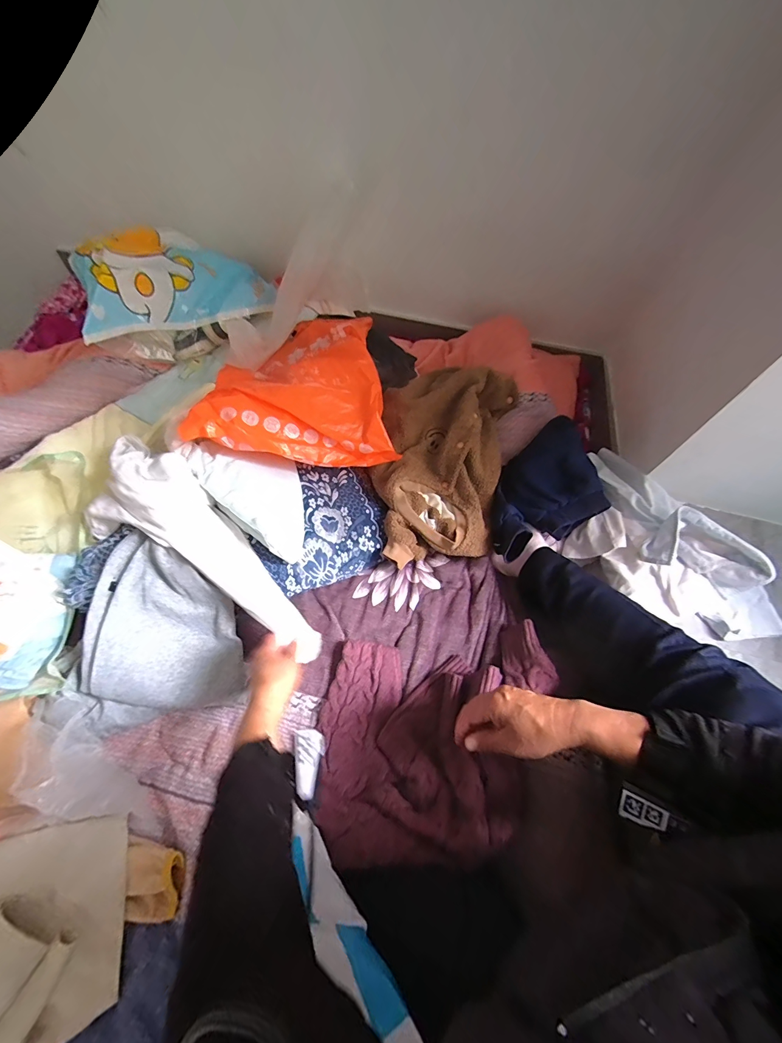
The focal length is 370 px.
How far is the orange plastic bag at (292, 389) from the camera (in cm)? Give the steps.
Opposite edges: (176, 434), (388, 436)
Real span ~ 41.2 cm
Apparent span = sqrt((388 - 176)**2 + (436 - 434)**2) = 212 px
Depth = focal length * real span / apparent span = 370 * 41.2 / 212 = 71.9 cm
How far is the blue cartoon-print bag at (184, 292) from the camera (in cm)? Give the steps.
Opposite edges: (84, 317), (276, 289)
Real span ~ 41.5 cm
Apparent span = sqrt((276 - 84)**2 + (317 - 289)**2) = 194 px
Depth = focal length * real span / apparent span = 370 * 41.5 / 194 = 79.1 cm
